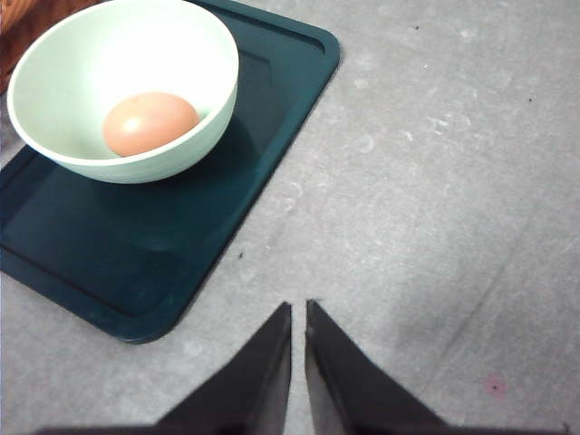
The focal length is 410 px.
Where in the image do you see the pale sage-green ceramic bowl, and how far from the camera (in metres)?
[128,86], 0.290 metres

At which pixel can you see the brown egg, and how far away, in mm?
[149, 122], 253 mm

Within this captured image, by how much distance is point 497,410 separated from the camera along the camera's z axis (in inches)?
8.37

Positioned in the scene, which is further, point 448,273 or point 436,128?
point 436,128

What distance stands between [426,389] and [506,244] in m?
0.10

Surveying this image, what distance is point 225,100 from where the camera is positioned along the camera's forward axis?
23.0cm

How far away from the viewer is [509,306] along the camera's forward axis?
9.29 inches

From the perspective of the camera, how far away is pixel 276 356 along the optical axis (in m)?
0.09

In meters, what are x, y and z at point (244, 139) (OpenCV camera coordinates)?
(-0.038, -0.055, 0.289)

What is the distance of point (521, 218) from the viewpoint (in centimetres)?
26.0

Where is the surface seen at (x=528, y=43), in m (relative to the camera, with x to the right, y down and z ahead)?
(0.185, -0.139, 0.329)

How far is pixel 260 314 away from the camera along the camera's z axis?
0.24 m

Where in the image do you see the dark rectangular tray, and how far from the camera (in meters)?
(137,263), 0.249 meters

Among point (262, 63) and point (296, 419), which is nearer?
point (296, 419)

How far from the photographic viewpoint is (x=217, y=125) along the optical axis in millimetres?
234

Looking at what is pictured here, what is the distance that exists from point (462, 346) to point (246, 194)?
6.14 inches

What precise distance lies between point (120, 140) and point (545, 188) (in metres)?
0.27

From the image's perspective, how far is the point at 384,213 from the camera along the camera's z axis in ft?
0.87

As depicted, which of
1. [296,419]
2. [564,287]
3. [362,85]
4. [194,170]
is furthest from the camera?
[362,85]

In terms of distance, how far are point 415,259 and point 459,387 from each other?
7.3 centimetres
